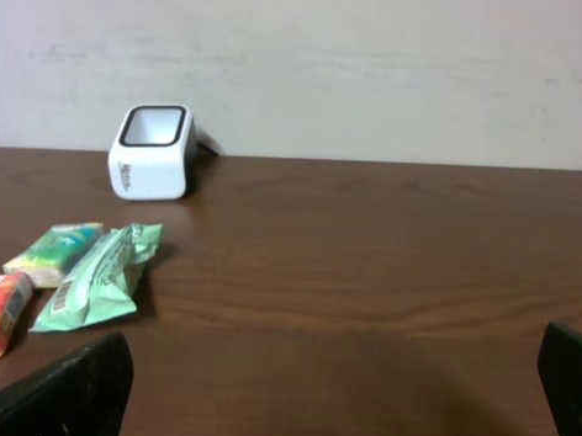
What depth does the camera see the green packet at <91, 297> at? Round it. Roughly 30 centimeters
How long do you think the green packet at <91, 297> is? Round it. Roughly 11 centimeters
